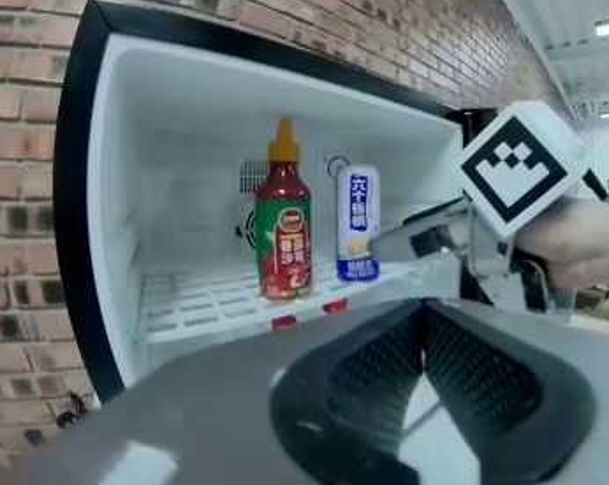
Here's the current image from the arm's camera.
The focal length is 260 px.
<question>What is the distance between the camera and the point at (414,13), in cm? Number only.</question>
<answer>66.1</answer>
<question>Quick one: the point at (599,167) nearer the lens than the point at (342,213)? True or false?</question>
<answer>False.</answer>
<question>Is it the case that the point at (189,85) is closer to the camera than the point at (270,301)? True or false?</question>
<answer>True.</answer>
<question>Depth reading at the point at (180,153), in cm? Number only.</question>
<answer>34.4</answer>
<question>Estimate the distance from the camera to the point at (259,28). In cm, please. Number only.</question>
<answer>48.9</answer>
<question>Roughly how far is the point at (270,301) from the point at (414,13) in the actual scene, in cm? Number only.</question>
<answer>101.2</answer>
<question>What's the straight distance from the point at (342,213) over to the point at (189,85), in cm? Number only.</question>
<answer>18.8</answer>
